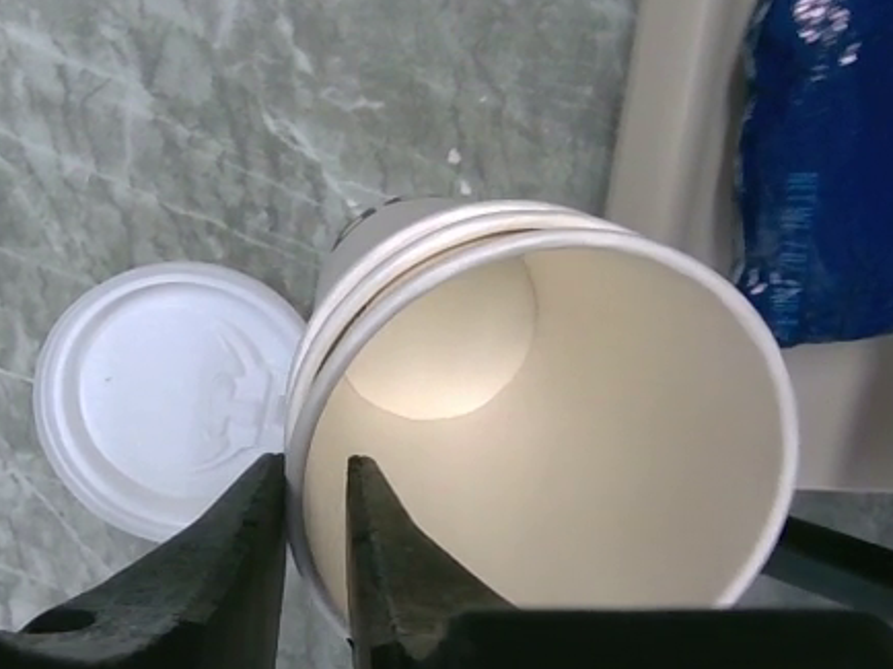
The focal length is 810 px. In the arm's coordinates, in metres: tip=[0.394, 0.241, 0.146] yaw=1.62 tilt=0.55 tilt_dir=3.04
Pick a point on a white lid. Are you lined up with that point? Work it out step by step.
White lid: pixel (165, 367)
Where the gripper would land: (313, 474)
Offset right in the image ≈ -0.043 m
Offset up in the image ≈ -0.017 m (as if seen from straight overhead; perspective puts the point's pixel above the landing spot)
Image right, in the arm's axes = (cos(yaw), sin(yaw)) = (cos(1.62), sin(1.62)) = (-0.049, 0.999)
Image up, in the arm's axes = (-sin(yaw), cos(yaw)) = (-0.999, -0.049)
Move = offset right × image right + offset up × image up = -0.043 × (-0.049, 0.999) + (-0.017) × (-0.999, -0.049) = (0.019, -0.042) m
Goal = tip + move = (0.394, 0.241) + (0.019, -0.042) = (0.413, 0.199) m
Distance to move = √(0.019² + (-0.042)²) = 0.046 m
Lined up (within 0.02 m)? 0.046 ≥ 0.02, so no
